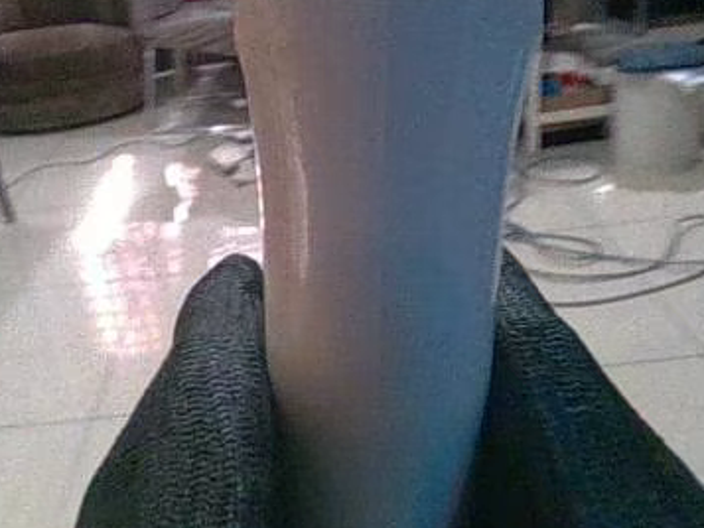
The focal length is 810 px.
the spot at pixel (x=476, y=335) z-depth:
67 millimetres
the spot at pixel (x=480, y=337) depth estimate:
68 millimetres
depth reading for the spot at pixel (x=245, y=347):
74 millimetres
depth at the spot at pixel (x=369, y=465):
69 millimetres
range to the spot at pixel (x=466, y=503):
74 millimetres
